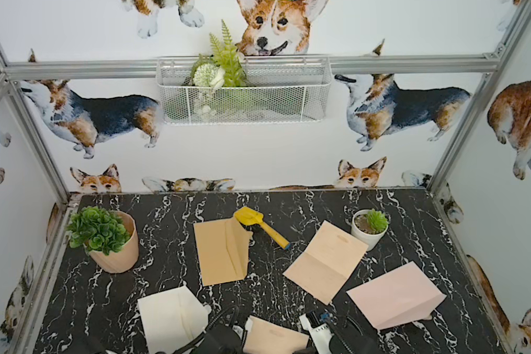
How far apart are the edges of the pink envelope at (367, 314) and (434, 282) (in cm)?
21.3
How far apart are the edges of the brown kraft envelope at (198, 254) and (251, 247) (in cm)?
14.9
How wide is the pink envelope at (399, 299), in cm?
14.6
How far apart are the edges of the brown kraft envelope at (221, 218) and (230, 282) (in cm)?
20.9
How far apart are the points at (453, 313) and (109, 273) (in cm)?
89.0
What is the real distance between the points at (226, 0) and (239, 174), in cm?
50.9
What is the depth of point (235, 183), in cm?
126.6
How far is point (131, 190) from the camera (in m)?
1.273
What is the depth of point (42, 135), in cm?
109.3
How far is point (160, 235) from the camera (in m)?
1.138
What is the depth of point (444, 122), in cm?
110.4
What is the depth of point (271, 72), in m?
0.938
